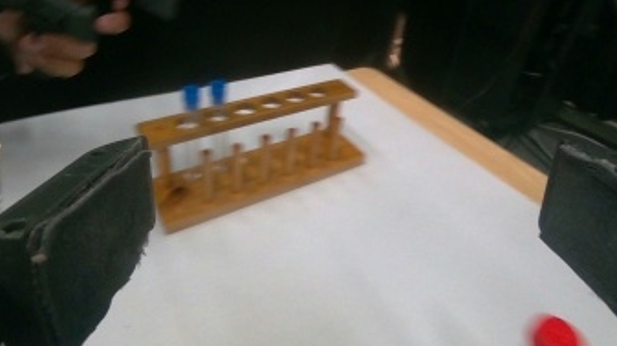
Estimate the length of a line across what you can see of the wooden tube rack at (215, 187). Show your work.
Physical size ~ 10.4 cm
Edges: (243, 99), (268, 197)
Apparent size = sqrt((268 - 243)**2 + (197 - 99)**2) = 101 px
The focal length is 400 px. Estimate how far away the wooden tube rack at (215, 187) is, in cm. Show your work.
Depth = focal length * physical size / apparent size = 400 * 10.4 / 101 = 41.2 cm
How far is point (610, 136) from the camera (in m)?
1.84
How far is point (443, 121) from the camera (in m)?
0.63
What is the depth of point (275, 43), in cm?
137.8
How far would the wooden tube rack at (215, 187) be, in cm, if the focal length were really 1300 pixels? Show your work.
Depth = focal length * physical size / apparent size = 1300 * 10.4 / 101 = 133.9 cm
